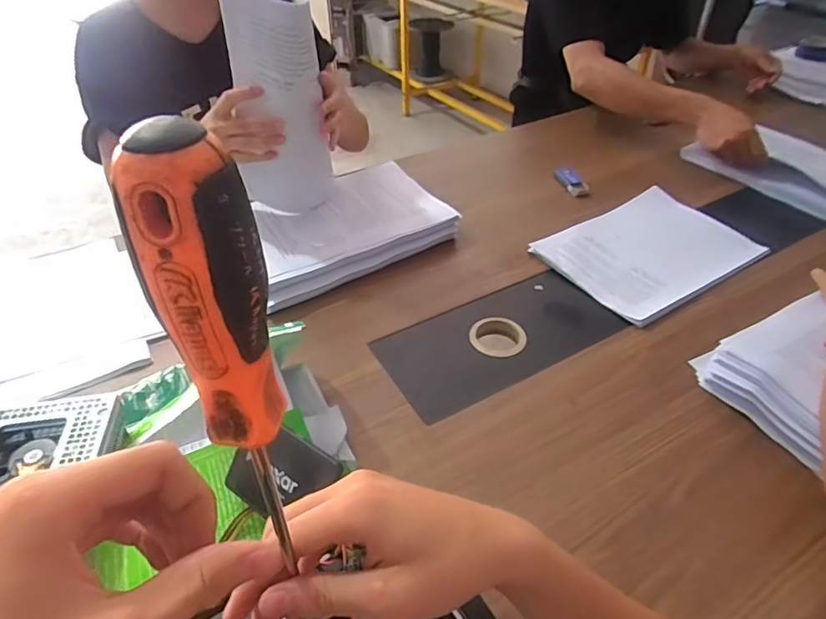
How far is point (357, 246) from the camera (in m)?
0.790
